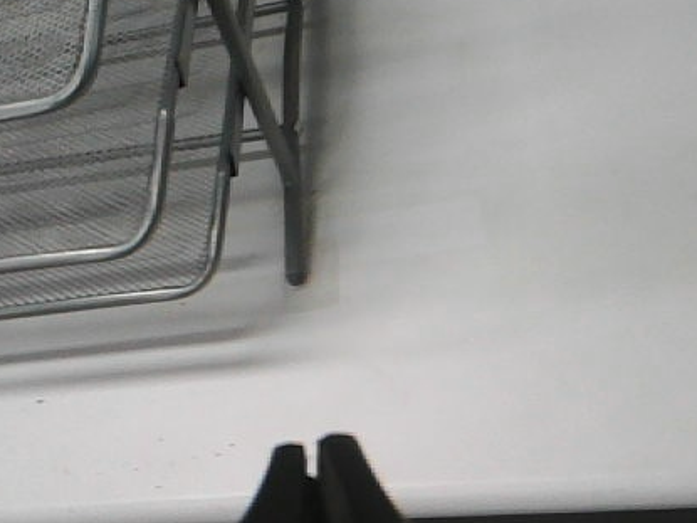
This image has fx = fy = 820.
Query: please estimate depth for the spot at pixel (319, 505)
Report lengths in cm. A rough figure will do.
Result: 9
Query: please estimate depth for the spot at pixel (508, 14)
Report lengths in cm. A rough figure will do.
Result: 48
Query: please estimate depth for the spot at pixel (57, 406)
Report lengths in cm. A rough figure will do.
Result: 42
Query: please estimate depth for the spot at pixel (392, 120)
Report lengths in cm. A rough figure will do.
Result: 46
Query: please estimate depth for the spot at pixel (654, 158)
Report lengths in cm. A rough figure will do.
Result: 41
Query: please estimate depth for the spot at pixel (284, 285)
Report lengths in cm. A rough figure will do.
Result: 42
